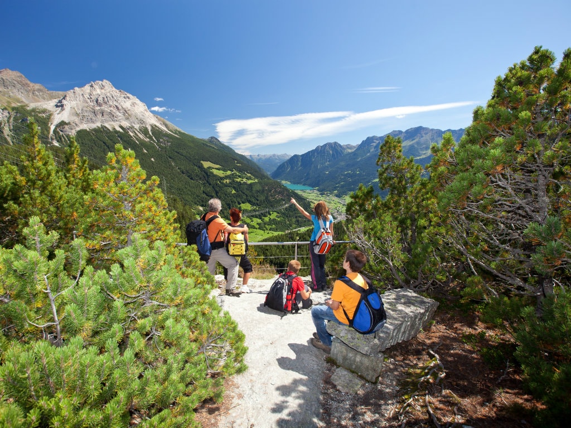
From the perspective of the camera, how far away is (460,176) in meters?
3.18

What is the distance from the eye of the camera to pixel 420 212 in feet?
20.6

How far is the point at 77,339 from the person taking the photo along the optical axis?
1.54 m

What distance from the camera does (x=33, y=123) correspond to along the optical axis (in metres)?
7.00

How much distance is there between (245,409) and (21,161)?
27.3 feet

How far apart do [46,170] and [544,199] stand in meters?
10.7

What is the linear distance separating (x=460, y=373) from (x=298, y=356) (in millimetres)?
2383

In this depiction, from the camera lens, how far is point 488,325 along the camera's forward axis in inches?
178

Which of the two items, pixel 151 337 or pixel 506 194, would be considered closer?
pixel 151 337

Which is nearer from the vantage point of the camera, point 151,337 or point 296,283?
point 151,337

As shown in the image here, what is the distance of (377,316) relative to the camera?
3311mm

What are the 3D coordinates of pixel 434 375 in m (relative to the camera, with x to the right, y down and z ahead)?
(2.09, 2.26, 3.32)

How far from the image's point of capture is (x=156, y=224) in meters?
5.02

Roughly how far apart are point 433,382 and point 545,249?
2.15 m

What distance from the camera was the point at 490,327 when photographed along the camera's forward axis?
4.50 meters

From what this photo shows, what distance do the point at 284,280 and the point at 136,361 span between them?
3423 mm

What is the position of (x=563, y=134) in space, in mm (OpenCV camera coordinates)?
(4174, -1201, 3559)

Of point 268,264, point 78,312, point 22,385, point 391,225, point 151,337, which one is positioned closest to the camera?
point 22,385

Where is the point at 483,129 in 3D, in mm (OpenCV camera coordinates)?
(3142, -1352, 3768)

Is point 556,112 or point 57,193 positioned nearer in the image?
point 556,112

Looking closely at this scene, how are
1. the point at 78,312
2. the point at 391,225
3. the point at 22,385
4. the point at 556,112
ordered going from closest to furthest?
the point at 22,385, the point at 78,312, the point at 556,112, the point at 391,225

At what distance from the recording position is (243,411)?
9.26 ft

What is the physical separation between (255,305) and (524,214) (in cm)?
554
